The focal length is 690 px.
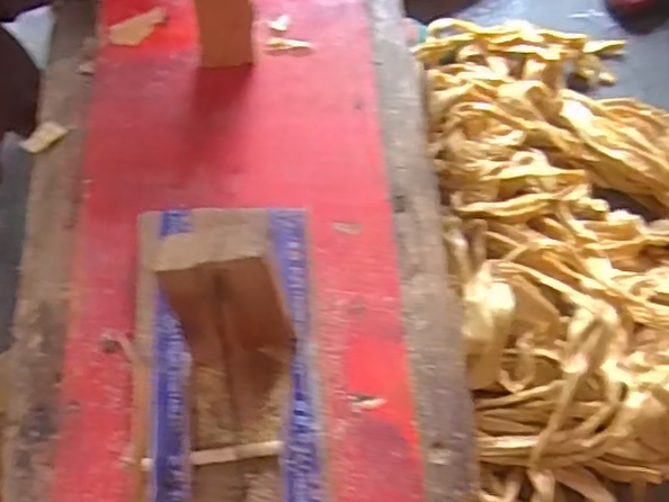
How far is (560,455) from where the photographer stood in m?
0.703

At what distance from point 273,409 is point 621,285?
558 millimetres

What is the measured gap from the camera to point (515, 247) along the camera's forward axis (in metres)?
0.746

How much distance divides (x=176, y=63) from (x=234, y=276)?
20.1 cm

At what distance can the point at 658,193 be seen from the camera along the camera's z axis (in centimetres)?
83.5

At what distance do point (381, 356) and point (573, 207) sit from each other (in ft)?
1.868

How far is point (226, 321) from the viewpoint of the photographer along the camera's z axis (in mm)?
292

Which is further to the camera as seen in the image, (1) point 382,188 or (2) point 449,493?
(1) point 382,188

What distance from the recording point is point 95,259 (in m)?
0.360

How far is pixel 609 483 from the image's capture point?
751mm

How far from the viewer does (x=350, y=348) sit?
347mm

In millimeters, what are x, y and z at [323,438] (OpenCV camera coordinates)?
(-5, 81, 302)

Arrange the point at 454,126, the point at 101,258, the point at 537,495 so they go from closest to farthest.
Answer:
1. the point at 101,258
2. the point at 537,495
3. the point at 454,126

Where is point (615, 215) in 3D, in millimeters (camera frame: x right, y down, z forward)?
(336, -43, 853)

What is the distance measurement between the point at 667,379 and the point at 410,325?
0.449 m

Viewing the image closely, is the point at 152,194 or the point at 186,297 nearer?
the point at 186,297

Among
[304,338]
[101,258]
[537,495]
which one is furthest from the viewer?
[537,495]

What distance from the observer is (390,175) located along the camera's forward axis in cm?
40.0

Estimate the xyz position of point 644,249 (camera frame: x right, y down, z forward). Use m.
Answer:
(0.365, -0.002, 0.842)

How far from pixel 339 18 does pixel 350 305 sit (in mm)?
193

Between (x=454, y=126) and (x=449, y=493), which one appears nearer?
(x=449, y=493)

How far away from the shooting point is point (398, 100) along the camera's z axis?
0.420 meters

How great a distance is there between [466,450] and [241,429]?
110mm
